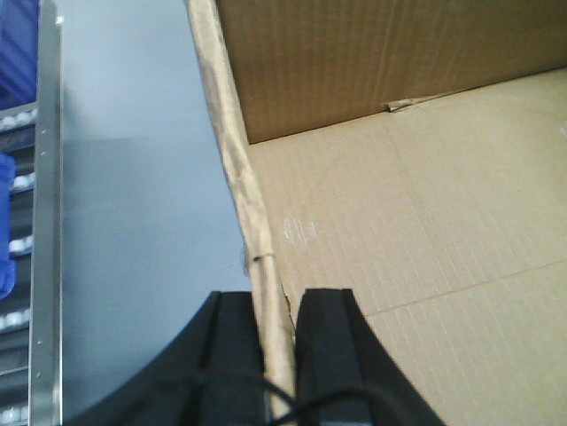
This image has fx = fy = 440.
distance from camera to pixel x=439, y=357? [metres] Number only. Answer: 0.271
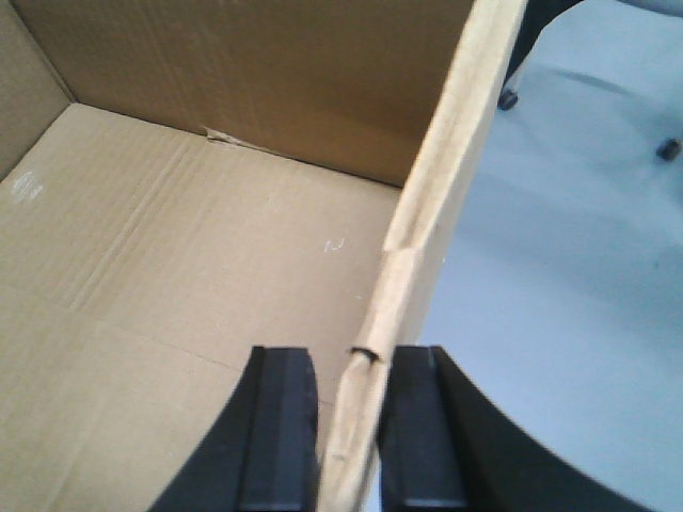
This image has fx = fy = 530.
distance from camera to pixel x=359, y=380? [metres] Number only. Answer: 0.099
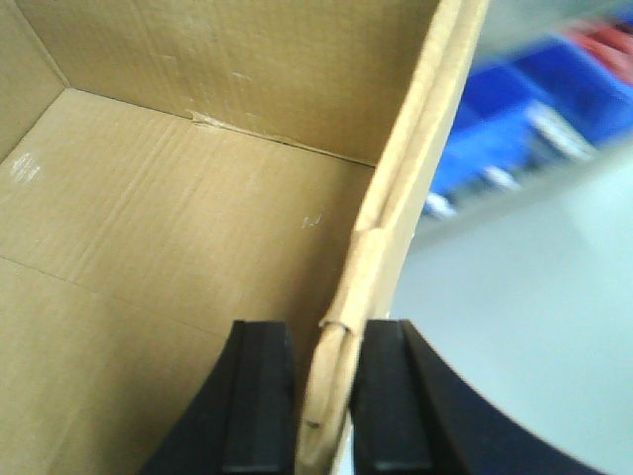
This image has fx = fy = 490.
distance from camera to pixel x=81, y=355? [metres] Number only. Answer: 0.299
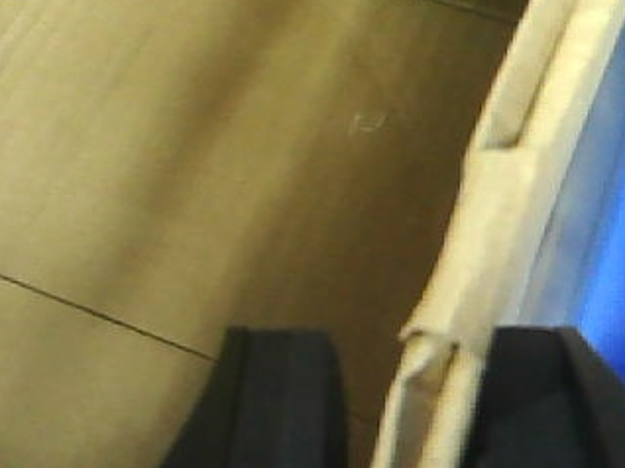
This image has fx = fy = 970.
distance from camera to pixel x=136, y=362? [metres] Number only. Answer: 0.308
